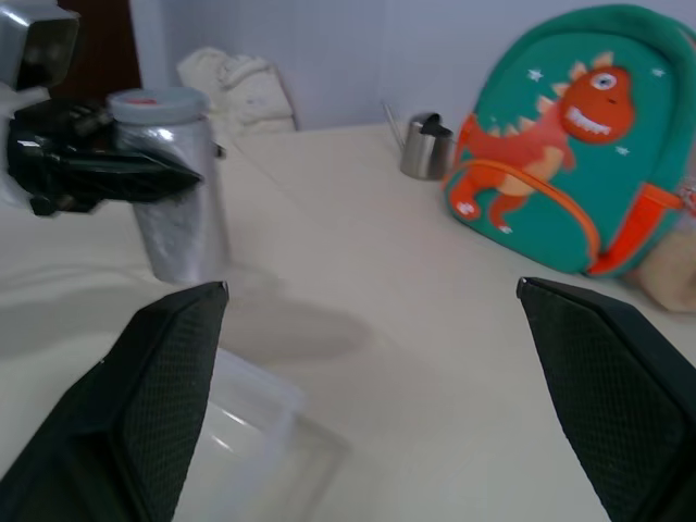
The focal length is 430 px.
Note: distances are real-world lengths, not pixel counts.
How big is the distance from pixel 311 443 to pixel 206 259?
5.40 inches

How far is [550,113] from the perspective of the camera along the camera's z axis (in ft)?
1.55

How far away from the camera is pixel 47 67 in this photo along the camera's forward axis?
0.750ft

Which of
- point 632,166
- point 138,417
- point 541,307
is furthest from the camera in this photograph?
point 632,166

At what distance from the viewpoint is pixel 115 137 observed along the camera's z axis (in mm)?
241

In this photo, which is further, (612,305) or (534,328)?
(534,328)

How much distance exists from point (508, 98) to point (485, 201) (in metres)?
0.12

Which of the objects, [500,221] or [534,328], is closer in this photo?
[534,328]

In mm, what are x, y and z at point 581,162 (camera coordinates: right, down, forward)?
(252, -106, 450)

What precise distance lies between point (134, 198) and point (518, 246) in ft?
1.36

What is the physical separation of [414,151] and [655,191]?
1.081 ft

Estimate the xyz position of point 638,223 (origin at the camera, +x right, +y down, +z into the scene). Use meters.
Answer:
(0.299, -0.040, 0.429)

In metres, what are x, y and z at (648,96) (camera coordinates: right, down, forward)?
(0.300, -0.163, 0.416)

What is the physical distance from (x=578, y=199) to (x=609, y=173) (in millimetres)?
38

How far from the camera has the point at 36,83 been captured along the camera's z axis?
8.92 inches

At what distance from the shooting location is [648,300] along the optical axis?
45.2 centimetres

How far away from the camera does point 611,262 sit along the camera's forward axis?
1.500 ft

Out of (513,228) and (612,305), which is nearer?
(612,305)

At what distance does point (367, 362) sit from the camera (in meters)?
0.33

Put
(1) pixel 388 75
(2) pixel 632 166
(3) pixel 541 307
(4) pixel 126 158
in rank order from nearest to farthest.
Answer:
(3) pixel 541 307 → (4) pixel 126 158 → (2) pixel 632 166 → (1) pixel 388 75

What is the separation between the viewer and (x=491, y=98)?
1.714ft

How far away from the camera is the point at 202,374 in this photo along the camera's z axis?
8.7 centimetres
